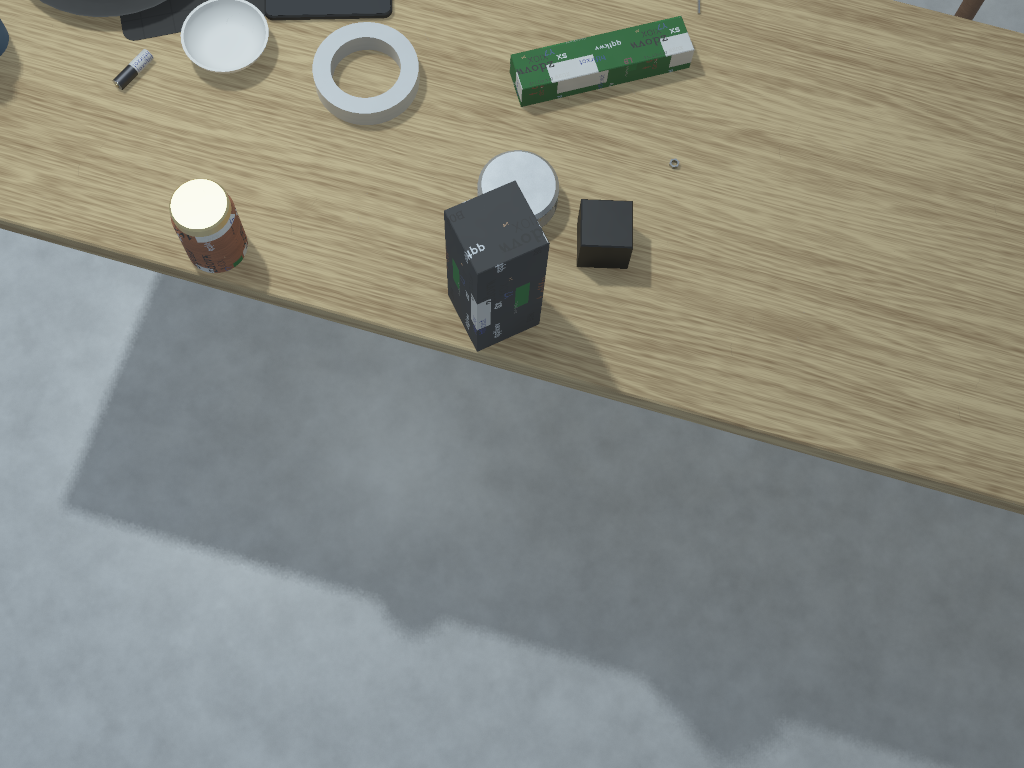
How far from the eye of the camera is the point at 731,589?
1833mm

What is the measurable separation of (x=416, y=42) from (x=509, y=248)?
404mm

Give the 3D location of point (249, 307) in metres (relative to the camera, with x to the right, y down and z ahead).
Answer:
(-0.404, -0.118, 1.955)

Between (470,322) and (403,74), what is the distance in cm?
30.6

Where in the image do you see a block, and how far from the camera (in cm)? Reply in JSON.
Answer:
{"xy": [604, 233], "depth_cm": 127.9}

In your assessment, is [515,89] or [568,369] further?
[515,89]

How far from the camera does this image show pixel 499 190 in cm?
113.4

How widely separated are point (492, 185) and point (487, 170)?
0.018 m

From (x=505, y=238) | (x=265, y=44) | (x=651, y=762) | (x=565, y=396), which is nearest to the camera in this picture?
(x=505, y=238)

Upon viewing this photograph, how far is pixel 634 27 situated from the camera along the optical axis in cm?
137.9

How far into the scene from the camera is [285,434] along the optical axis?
6.201 ft

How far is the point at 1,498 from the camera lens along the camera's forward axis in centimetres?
184.7

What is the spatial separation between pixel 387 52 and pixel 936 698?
3.813ft

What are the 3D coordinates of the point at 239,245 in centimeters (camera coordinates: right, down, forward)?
(-27.6, -14.0, 128.5)

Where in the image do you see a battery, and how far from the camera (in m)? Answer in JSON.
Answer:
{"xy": [133, 69], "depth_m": 1.372}

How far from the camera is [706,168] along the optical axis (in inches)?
53.79

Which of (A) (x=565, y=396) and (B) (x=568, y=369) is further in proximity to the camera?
(A) (x=565, y=396)

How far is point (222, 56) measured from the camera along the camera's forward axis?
4.559 ft

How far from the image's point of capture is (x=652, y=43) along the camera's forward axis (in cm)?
137.3
